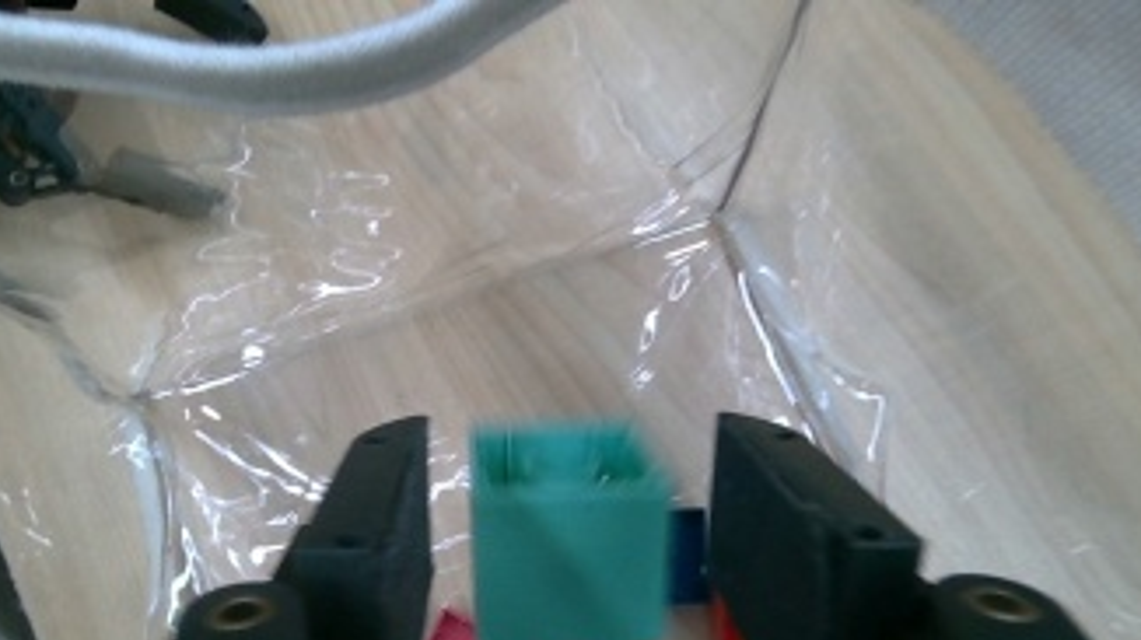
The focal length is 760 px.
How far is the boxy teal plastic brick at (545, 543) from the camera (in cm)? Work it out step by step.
True size: about 2.3 cm
Edges: (474, 543), (666, 543)
Size in the image = 666 - 474 = 192 px
Depth = focal length * true size / size in the image = 760 * 2.3 / 192 = 9.1 cm
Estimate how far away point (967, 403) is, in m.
0.27
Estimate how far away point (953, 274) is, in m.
0.28
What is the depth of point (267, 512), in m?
0.28
